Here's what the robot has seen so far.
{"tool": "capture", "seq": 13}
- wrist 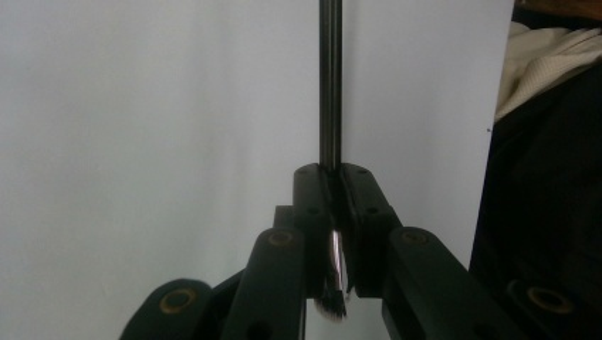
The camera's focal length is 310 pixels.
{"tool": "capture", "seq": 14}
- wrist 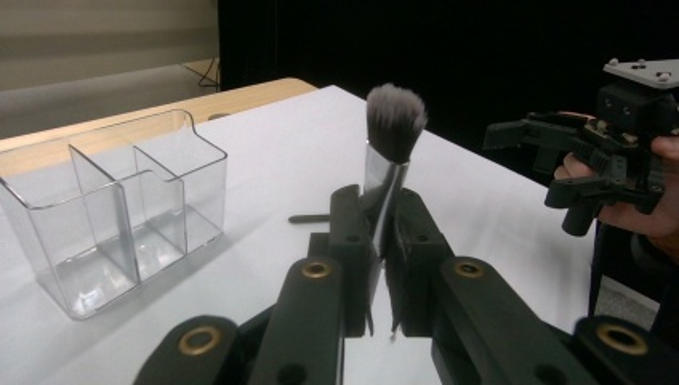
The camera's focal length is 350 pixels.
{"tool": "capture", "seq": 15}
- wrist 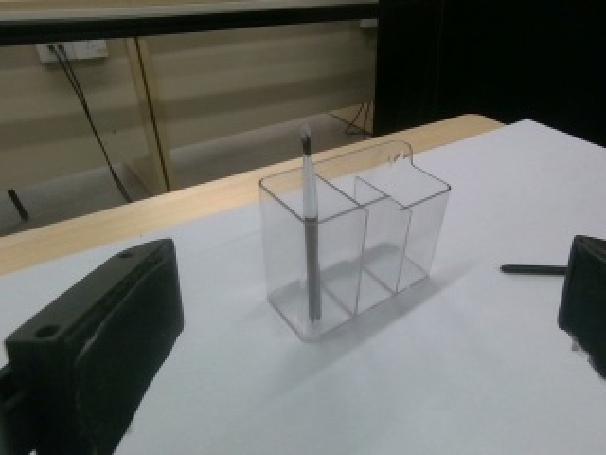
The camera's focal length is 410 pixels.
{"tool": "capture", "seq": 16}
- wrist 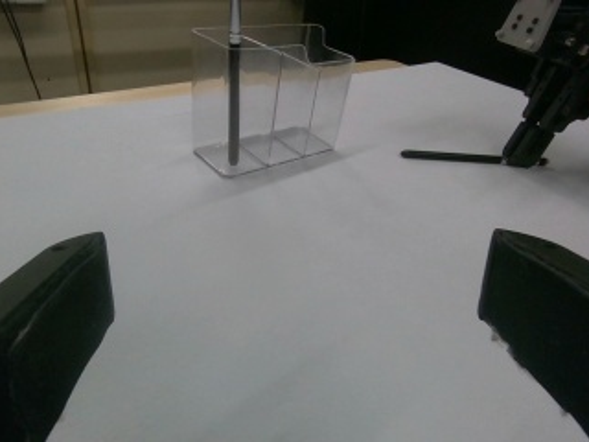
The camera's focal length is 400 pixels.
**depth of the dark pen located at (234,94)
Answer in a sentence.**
The dark pen located at (234,94) is at a depth of 280 mm.

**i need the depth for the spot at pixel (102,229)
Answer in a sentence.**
From where the picture was taken, the spot at pixel (102,229) is about 249 mm away.

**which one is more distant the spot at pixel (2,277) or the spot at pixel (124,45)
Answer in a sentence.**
Of the pair the spot at pixel (2,277) and the spot at pixel (124,45), the one farther out is the spot at pixel (124,45).

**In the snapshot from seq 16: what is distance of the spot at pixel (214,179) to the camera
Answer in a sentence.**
The distance from the camera to the spot at pixel (214,179) is 317 mm.

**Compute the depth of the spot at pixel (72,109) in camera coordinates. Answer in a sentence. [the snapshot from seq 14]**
The spot at pixel (72,109) is at a depth of 1521 mm.

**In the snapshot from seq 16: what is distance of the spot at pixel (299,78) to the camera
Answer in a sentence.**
From where the picture was taken, the spot at pixel (299,78) is about 309 mm away.

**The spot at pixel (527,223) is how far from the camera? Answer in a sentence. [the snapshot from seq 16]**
The camera sees the spot at pixel (527,223) at a depth of 332 mm.

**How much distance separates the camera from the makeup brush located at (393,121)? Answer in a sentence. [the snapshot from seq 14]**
Seen from the camera, the makeup brush located at (393,121) lies at a depth of 77 mm.

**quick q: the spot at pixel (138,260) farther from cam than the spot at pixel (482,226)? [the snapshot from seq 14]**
no

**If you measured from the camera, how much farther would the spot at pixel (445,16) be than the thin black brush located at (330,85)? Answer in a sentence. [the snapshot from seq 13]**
From the viewpoint, the spot at pixel (445,16) is farther than the thin black brush located at (330,85) by approximately 106 mm.

